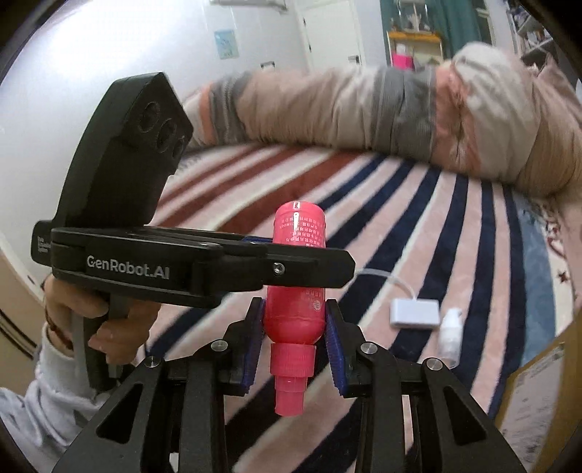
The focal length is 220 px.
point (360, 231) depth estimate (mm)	303
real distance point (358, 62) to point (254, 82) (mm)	2691
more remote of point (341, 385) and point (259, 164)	point (259, 164)
